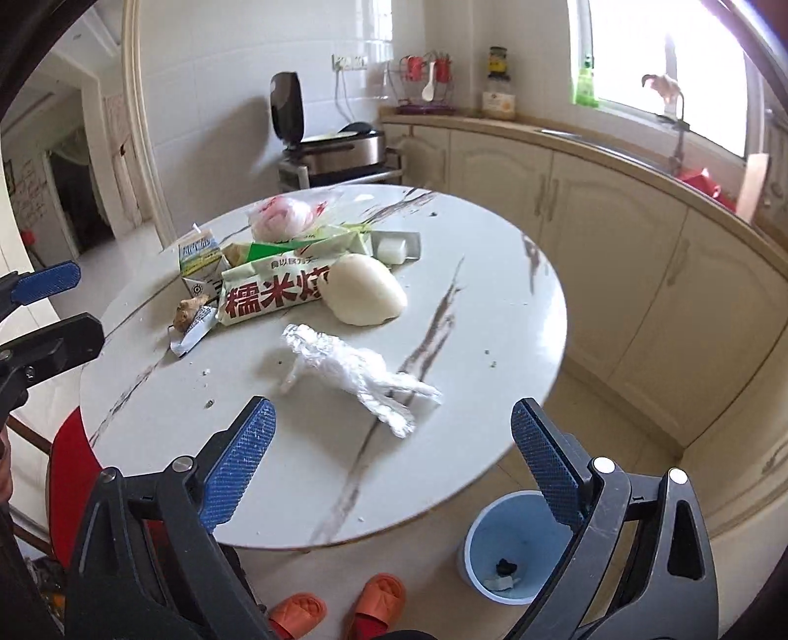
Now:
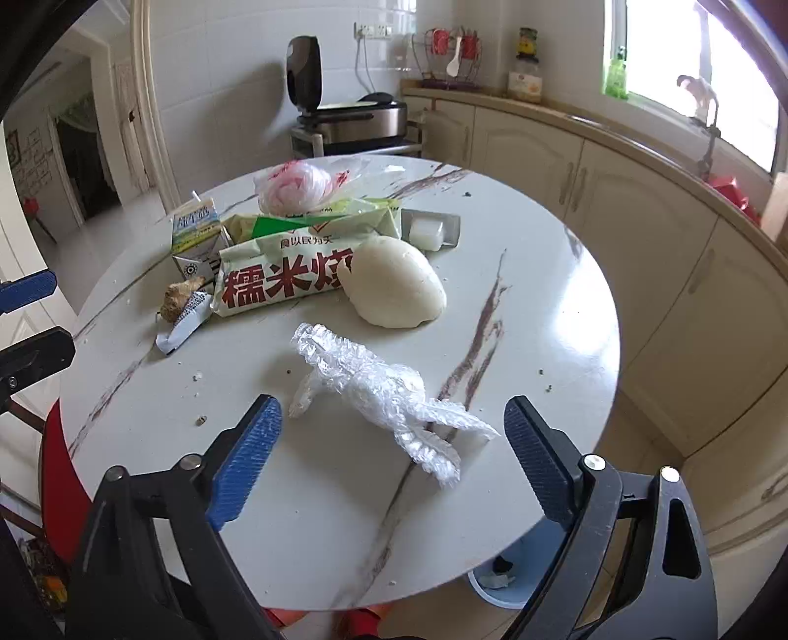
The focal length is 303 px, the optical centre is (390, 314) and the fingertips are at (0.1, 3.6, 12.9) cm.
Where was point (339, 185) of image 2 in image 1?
[318, 215]
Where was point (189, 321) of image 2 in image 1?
[198, 329]
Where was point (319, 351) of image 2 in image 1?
[303, 343]
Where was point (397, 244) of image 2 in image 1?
[364, 260]
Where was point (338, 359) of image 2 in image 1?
[317, 346]
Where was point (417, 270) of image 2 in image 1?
[381, 279]
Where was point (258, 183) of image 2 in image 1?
[250, 216]
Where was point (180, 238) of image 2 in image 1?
[187, 263]
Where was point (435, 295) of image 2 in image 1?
[397, 297]
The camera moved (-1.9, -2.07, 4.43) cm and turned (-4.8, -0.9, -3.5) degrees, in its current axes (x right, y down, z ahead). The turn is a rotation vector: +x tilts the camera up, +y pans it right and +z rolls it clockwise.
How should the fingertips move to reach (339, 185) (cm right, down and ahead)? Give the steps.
In image 1: (318, 215)
Lens distortion: too large to triangulate
Estimated depth: about 25.1 cm
Right of the camera: about -4.5 cm
Down from the camera: about -11.5 cm
Offset = (right, down, depth) - fingertips = (-4.5, -11.5, 25.1) - (0.1, 3.6, 12.9) = (-4.6, -15.1, 12.2) cm
Would closing now pinch that exact spot? no
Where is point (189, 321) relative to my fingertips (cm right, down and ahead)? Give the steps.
In image 1: (198, 329)
Lens distortion: significant, but it mostly cancels in the depth
With the camera's turn undone = (198, 329) rotated by (4.8, 0.9, 3.5) degrees = (205, 292)
Parallax in y = 292 - 321 = -29 px
Pixels from centre = 292 - 314 = -22 px
Depth = (focal length * move down - pixels from centre * move ahead) / parallax = (303 * (-2.07) - (-22) * 4.43) / (-29) = (-627.21 - (-97.46)) / (-29) = -529.75 / (-29) = 18.3 cm
Right of the camera: about -14.3 cm
Down from the camera: about 0.5 cm
Offset = (right, down, depth) - fingertips = (-14.3, 0.5, 18.3) - (0.1, 3.6, 12.9) = (-14.4, -3.1, 5.4) cm
Would closing now pinch that exact spot? no
